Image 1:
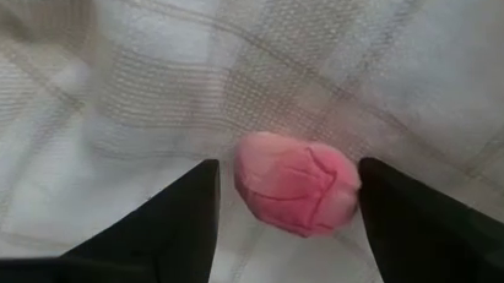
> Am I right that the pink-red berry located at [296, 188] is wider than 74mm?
No.
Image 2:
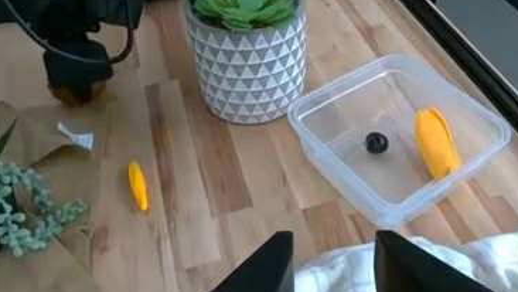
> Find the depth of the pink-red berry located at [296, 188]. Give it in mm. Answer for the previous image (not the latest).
93
